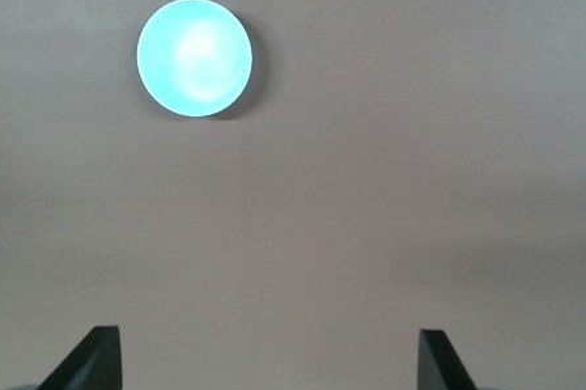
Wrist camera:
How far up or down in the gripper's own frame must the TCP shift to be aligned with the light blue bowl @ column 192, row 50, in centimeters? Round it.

up: 13 cm

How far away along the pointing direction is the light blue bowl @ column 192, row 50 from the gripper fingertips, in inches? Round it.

16 in

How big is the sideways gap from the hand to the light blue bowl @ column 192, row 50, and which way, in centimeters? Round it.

left: 11 cm

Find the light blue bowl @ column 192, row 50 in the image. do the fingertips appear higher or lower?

lower

